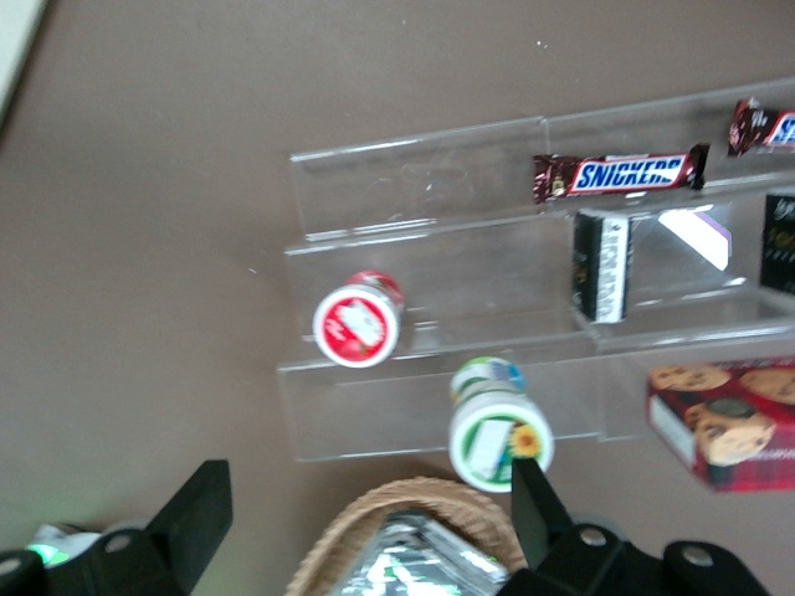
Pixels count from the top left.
required lateral move for the red-bodied gum bottle ... left
required lateral move for the green gum ... right
required lateral move for the foil container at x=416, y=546 ... right
Up/down (gripper camera) from the gripper's centerline to the foil container ... down
the foil container depth (cm) ... 45
